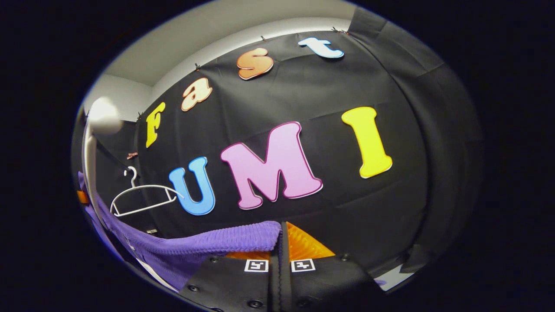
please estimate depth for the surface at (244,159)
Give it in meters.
0.509m.
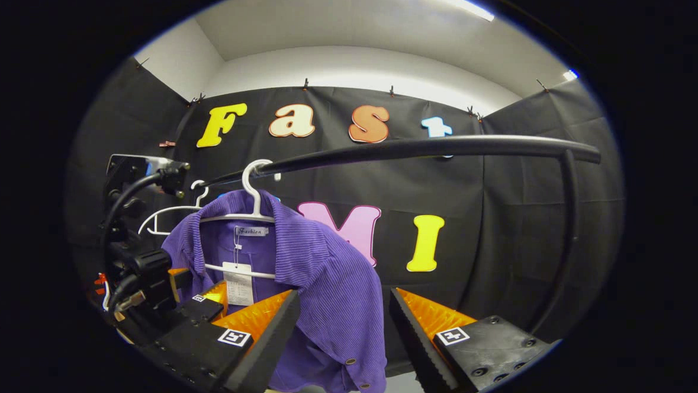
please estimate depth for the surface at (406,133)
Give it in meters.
0.873m.
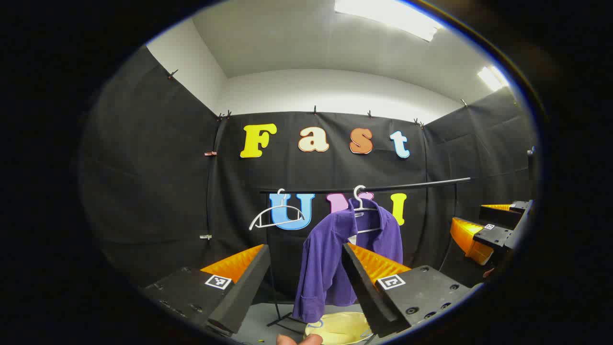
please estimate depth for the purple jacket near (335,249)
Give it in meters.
0.465m.
